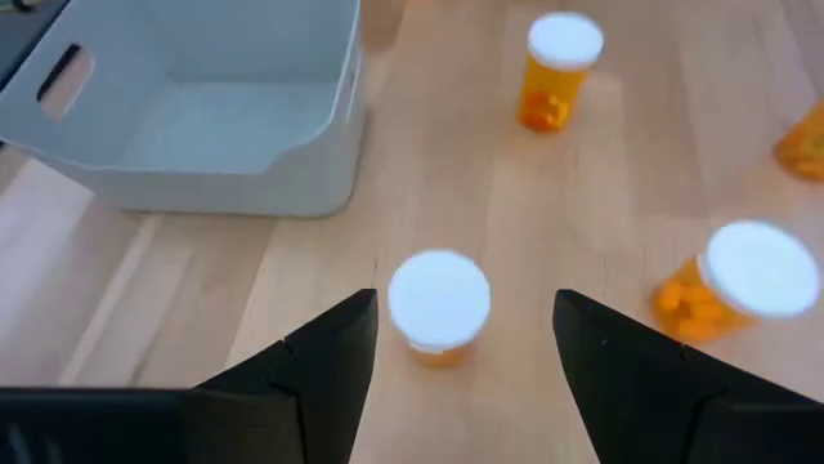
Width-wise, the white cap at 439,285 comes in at 4cm.
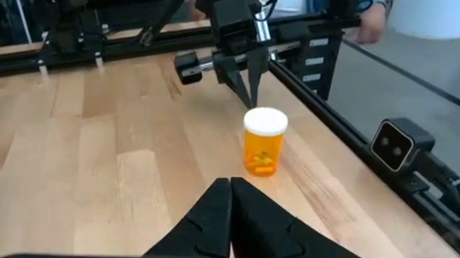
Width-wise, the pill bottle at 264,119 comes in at 4cm.
